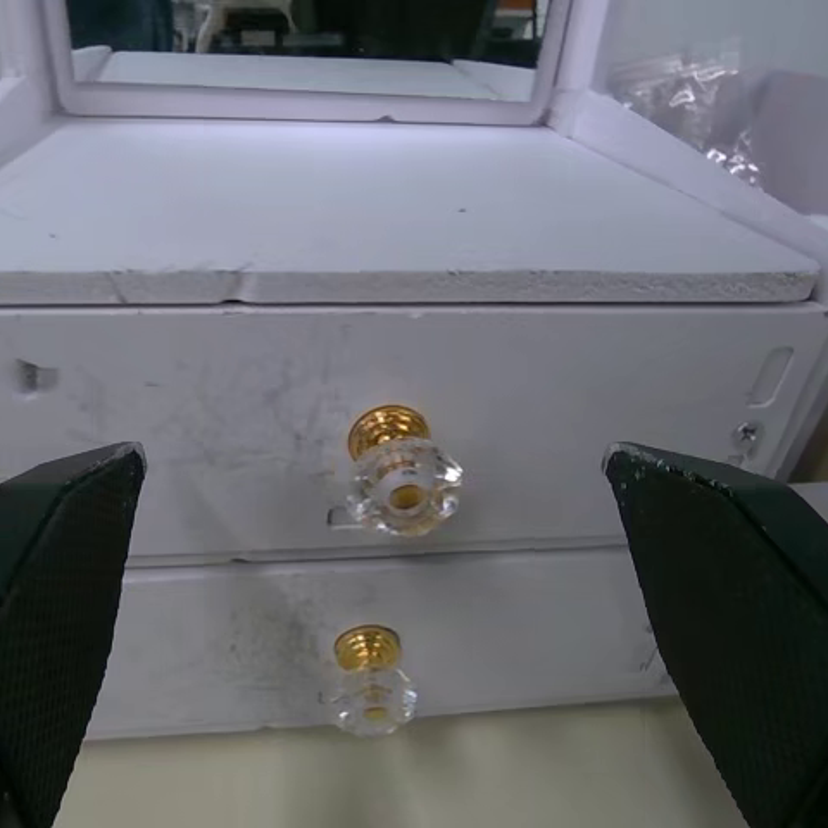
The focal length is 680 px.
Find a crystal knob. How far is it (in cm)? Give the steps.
Position in the image: (373, 702)
Opposite edges: (338, 681), (409, 681)
Apparent size = 409 - 338 = 71 px
True size ≈ 1.5 cm
Depth = focal length · true size / apparent size = 680 · 1.5 / 71 = 14.4 cm
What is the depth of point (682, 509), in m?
0.081
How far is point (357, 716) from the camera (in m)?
0.141
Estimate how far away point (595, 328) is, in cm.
10.9
